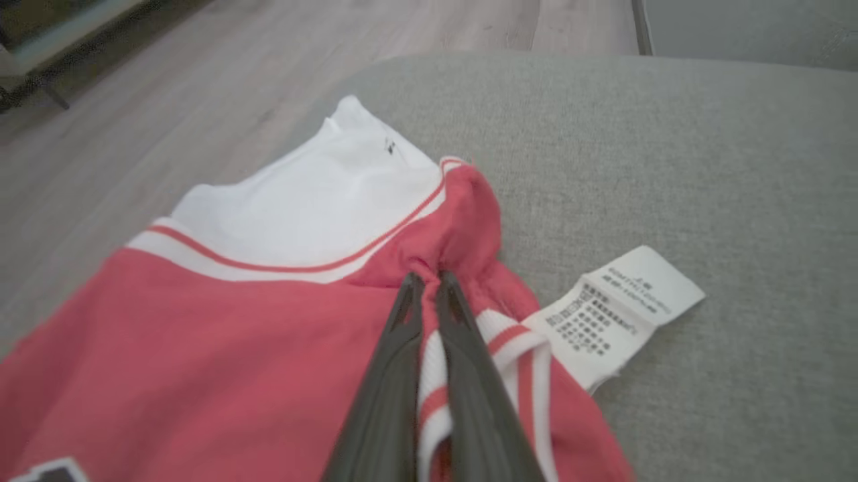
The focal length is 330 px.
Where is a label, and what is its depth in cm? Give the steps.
Position in the image: (623, 304)
Edge pixels: (584, 274), (645, 344)
Span in pixels = √((645 - 584)² + (344 - 274)²) = 93 px
Physical span ≈ 3.1 cm
Distance from the camera = focal length × physical span / span in pixels = 330 × 3.1 / 93 = 11.0 cm
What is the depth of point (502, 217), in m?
0.15
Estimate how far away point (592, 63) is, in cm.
23.4
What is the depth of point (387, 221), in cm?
15.3
